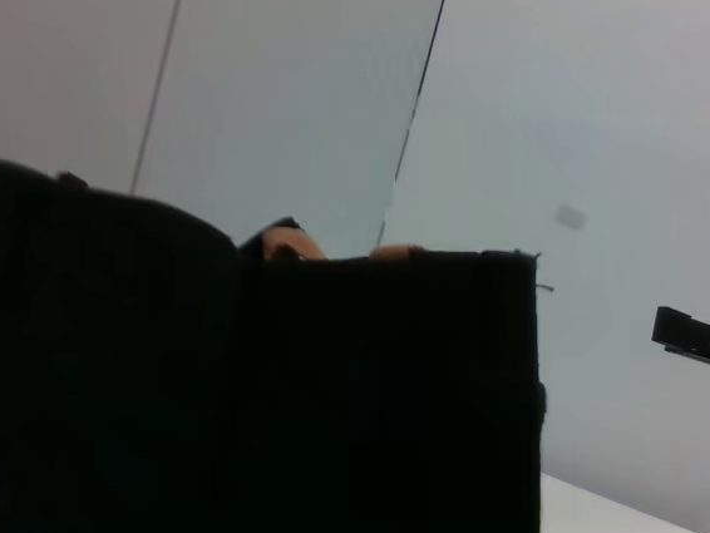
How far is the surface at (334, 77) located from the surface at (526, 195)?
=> 26.4 cm.
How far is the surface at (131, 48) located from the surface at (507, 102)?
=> 47.7 cm.
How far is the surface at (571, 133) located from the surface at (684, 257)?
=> 17.3 cm.
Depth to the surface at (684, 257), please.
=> 78.3 cm.
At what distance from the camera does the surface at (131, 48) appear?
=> 49.5 cm.
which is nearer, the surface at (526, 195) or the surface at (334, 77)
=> The surface at (334, 77).
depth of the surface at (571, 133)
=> 82.8 cm.
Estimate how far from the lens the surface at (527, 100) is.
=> 84.5 cm.
